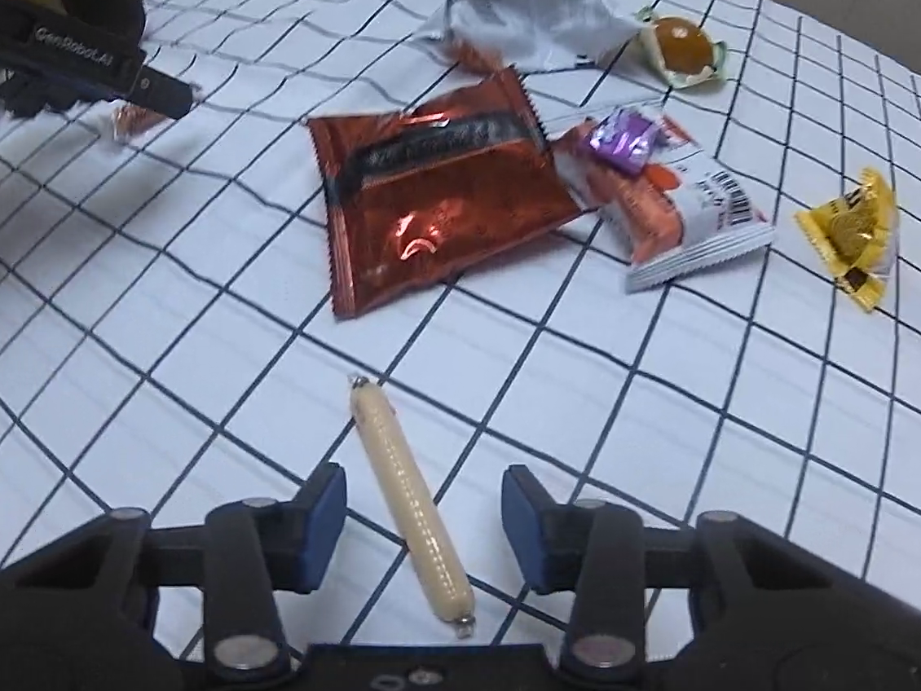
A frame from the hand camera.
Reading this photo left to right like a line of text, which comes first, the purple candy at (623, 139) or the yellow packet at (854, 231)?
the purple candy
Sliding the purple candy at (623, 139) straight sideways in the image until it meets the yellow packet at (854, 231), which direction would it travel: right or left?
right
